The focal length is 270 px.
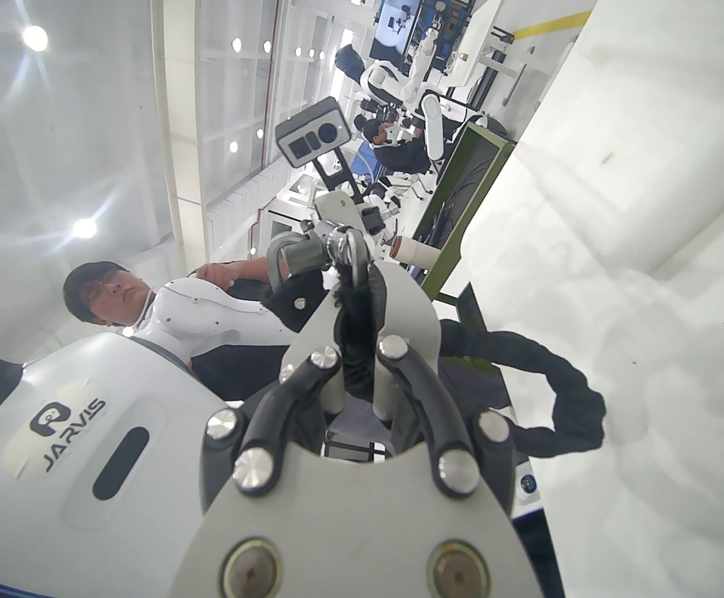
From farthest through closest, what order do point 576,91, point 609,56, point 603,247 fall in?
point 576,91 → point 609,56 → point 603,247

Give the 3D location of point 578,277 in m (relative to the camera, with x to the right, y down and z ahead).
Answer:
(0.227, -0.011, 0.275)

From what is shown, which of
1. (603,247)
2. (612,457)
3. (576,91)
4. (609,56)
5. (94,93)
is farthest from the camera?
(94,93)

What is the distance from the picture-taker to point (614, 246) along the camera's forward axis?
0.722ft

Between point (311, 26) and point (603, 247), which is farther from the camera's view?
point (311, 26)

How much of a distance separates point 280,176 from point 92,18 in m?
3.573

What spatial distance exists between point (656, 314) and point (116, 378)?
51.3cm

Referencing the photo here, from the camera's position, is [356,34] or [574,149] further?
[356,34]

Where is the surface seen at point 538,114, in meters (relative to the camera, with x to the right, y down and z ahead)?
(0.291, -0.285, 0.423)

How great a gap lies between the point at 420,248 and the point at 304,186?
5504mm

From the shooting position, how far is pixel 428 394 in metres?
0.073

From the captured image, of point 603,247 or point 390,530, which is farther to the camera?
point 603,247

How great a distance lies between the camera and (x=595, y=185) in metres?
0.278

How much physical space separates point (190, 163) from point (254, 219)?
1.862 metres

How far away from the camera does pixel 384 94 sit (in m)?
2.018

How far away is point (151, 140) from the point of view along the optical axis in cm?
326.0

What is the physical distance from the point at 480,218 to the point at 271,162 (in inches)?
242.80

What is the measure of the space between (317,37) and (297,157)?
6.948 metres

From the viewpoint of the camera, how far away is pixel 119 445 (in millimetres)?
252

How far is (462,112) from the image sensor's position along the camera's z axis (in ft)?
9.516

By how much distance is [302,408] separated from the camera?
2.93 inches

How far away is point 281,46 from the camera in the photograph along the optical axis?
187.90 inches

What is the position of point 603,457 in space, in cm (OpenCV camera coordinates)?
(19.3, 13.4, 20.0)
